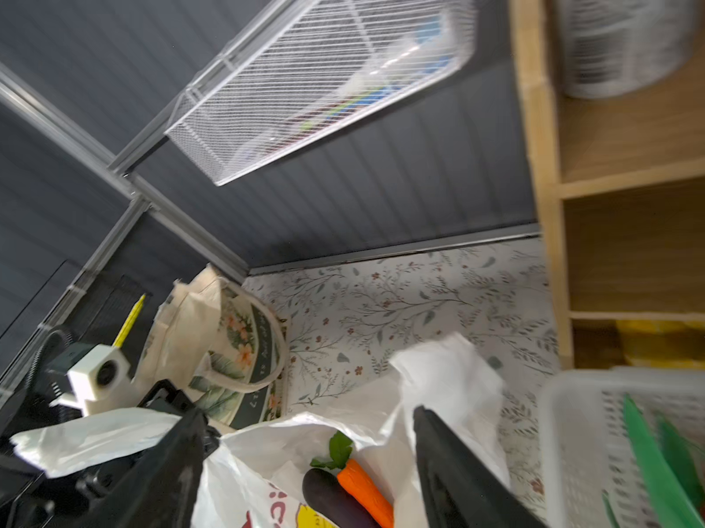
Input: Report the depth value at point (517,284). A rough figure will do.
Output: Close to 20 in.
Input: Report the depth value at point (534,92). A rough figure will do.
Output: Close to 6 in.
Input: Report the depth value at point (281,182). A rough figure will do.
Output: Close to 24 in.
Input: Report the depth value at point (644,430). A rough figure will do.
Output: Close to 11 in.
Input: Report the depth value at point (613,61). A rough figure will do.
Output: Close to 7 in.
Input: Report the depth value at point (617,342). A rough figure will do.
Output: Close to 15 in.
